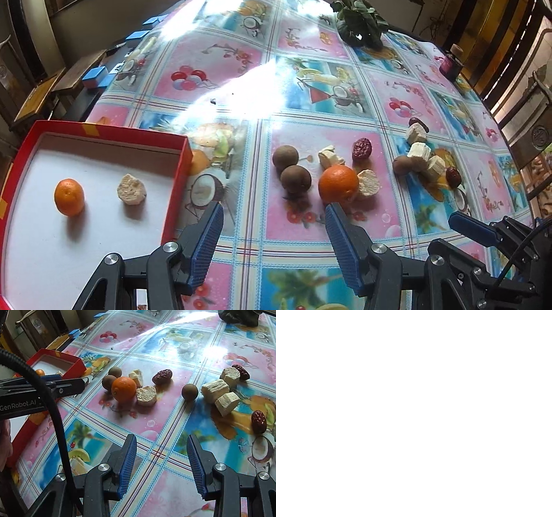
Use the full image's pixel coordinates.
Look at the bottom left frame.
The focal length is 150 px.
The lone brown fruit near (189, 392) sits 18 centimetres from the camera.
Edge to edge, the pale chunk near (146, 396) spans 3 centimetres.
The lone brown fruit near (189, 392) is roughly 2 centimetres across.
